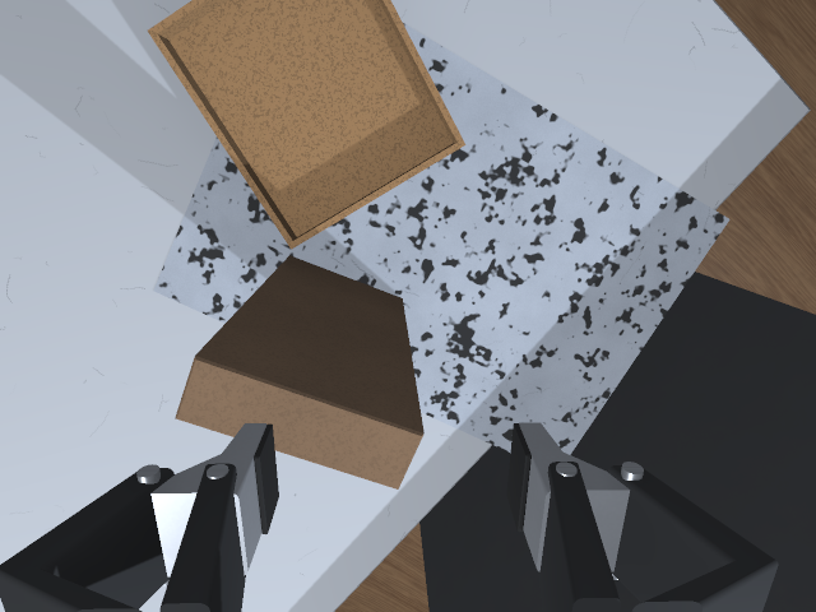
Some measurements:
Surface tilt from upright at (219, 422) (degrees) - 90 deg
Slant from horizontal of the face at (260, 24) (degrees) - 0 deg
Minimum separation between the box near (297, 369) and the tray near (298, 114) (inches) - 0.3 in
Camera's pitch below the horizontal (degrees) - 74 deg
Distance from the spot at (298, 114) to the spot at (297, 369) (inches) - 7.1 in
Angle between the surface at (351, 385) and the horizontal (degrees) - 90 deg
